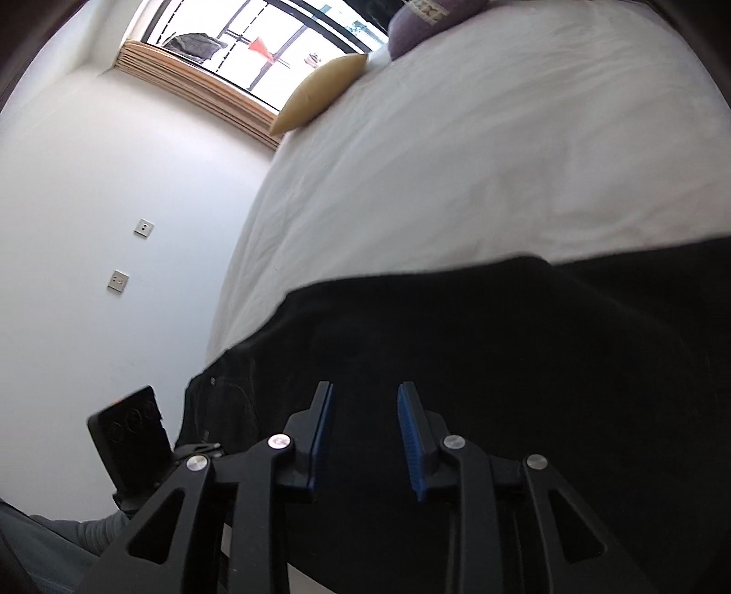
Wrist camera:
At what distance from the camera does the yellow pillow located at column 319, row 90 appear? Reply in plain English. The depth of the yellow pillow located at column 319, row 90 is 0.652 meters.
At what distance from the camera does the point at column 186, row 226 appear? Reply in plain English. The depth of the point at column 186, row 226 is 1.250 meters.
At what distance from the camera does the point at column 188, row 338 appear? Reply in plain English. The depth of the point at column 188, row 338 is 1.117 meters.
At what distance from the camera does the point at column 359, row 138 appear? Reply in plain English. The depth of the point at column 359, row 138 is 0.381 meters.
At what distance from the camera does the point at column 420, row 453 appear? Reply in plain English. The depth of the point at column 420, row 453 is 0.073 meters.
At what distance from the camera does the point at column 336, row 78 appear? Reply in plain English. The depth of the point at column 336, row 78 is 0.624 meters.
